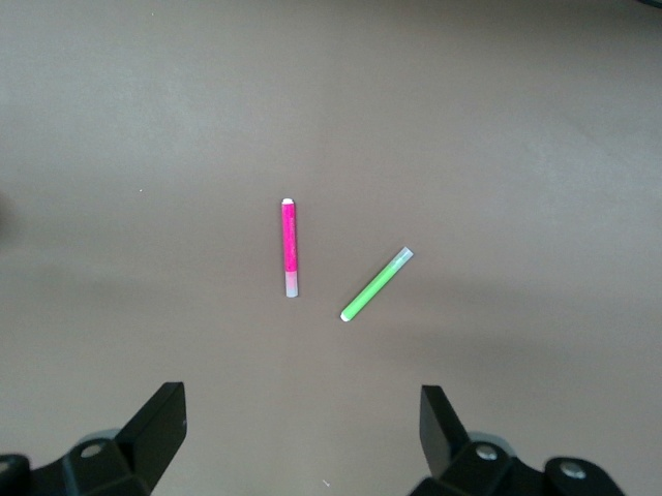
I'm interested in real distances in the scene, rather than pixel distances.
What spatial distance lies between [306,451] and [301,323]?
0.203m

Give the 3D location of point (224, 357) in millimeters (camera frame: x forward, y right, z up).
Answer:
(574, -156, -154)

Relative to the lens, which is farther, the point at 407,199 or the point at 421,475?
the point at 421,475

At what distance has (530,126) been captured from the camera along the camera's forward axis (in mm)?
520

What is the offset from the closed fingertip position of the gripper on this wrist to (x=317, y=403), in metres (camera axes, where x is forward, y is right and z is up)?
(0.423, -0.014, -0.167)

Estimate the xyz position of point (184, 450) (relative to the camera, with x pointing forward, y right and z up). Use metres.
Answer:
(0.600, -0.225, -0.303)

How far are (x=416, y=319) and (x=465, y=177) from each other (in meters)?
0.207

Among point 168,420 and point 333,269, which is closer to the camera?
point 168,420

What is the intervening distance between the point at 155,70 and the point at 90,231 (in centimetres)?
23.2

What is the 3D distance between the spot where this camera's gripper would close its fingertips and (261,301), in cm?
40.6

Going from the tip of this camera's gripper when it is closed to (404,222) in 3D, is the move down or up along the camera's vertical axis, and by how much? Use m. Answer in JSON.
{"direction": "up", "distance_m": 0.096}

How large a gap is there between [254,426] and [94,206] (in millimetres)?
386

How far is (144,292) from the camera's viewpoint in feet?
1.827

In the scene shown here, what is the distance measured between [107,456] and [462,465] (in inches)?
3.67

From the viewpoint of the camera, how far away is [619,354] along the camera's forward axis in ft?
1.888

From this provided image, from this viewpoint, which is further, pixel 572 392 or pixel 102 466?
pixel 572 392

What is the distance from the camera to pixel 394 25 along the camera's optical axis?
499mm

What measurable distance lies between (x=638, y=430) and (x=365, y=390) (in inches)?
16.43

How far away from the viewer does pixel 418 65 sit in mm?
507

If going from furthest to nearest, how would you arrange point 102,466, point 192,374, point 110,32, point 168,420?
point 192,374 > point 110,32 > point 168,420 > point 102,466

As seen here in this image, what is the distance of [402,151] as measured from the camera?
525 mm

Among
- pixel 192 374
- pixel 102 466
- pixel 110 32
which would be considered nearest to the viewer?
pixel 102 466

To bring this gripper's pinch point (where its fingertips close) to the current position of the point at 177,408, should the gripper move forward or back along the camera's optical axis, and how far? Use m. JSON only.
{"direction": "back", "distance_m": 0.019}

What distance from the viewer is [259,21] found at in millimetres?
497

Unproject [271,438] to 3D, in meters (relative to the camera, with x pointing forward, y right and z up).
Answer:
(0.597, -0.093, -0.284)

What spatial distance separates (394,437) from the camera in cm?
59.8

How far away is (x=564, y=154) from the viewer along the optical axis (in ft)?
1.727
